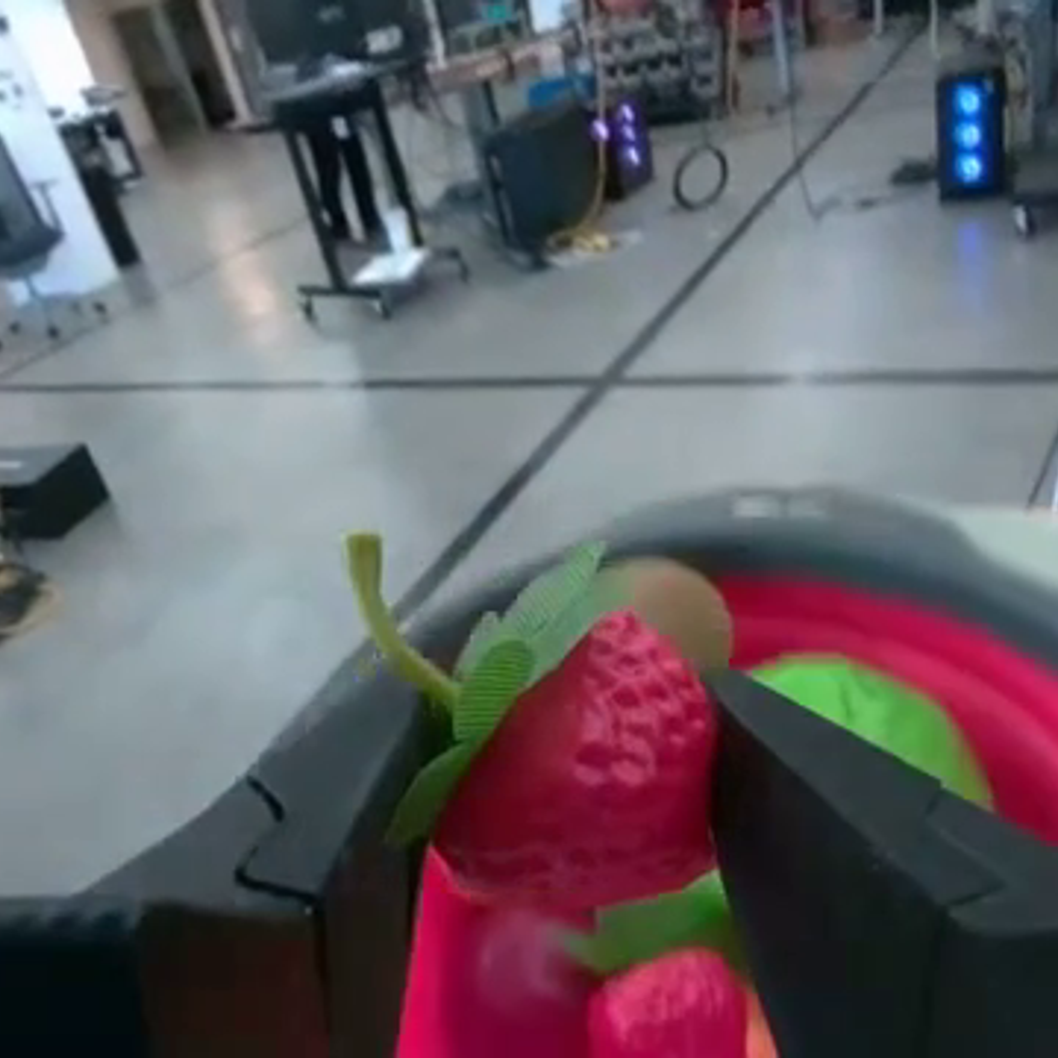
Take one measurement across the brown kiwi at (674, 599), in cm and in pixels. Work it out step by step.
Real span ≈ 3.6 cm
Endpoints: (631, 558), (729, 651)
Span in the image = √((729 - 631)² + (651 - 558)²) = 135 px
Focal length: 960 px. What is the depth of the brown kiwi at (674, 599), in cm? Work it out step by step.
Distance = focal length · real span / span in the image = 960 · 3.6 / 135 = 25.6 cm
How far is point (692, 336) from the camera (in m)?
3.053
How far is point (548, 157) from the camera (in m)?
3.926
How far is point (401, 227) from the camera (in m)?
4.039
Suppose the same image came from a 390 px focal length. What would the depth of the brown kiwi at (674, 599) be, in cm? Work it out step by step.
Distance = focal length · real span / span in the image = 390 · 3.6 / 135 = 10.4 cm
